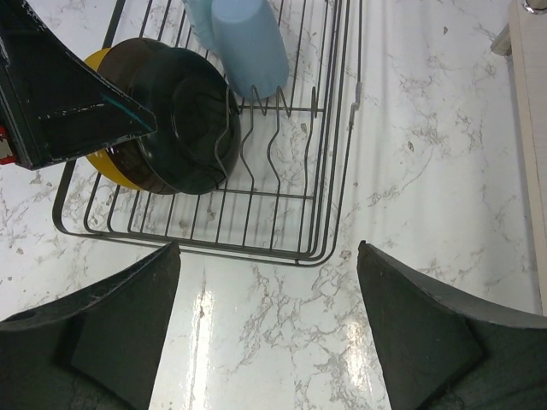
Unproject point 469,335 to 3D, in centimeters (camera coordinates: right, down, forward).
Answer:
(3.9, 2.6, 6.5)

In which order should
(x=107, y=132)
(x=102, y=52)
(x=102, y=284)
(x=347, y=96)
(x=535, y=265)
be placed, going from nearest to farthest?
(x=102, y=284) < (x=107, y=132) < (x=102, y=52) < (x=535, y=265) < (x=347, y=96)

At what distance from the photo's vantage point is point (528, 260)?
344 millimetres

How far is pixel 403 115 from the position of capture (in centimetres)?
40.5

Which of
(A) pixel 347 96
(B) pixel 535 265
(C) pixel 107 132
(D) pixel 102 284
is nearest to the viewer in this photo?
(D) pixel 102 284

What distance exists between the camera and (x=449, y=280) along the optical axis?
34.8 centimetres

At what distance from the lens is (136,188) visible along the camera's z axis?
1.134 feet

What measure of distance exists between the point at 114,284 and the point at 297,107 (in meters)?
0.368

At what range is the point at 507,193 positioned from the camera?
1.199ft

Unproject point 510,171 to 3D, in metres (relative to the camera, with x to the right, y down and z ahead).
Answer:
(0.268, -0.039, 0.372)

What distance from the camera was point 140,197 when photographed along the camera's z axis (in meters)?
0.414

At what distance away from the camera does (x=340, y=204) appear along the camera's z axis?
38.3 centimetres

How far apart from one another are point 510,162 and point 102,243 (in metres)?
0.485

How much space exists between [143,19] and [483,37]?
0.473 m

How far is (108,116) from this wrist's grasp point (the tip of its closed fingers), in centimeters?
13.3

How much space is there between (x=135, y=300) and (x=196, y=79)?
0.284 metres

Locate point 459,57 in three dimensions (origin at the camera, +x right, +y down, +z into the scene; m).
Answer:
(0.237, -0.187, 0.418)

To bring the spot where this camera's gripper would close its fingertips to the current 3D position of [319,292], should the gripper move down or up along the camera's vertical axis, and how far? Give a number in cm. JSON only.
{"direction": "down", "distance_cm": 7.3}

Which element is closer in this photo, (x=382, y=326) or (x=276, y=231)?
(x=382, y=326)

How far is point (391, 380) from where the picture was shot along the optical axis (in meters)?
0.108

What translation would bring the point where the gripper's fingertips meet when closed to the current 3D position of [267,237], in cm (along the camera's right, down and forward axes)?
(-0.3, 1.5, 23.3)

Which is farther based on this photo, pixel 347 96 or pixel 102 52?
pixel 347 96

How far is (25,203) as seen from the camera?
43.1 cm

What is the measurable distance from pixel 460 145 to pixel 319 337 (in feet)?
0.891

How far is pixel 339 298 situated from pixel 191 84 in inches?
10.51

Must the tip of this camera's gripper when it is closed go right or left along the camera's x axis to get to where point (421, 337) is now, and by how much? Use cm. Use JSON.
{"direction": "right", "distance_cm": 4.1}
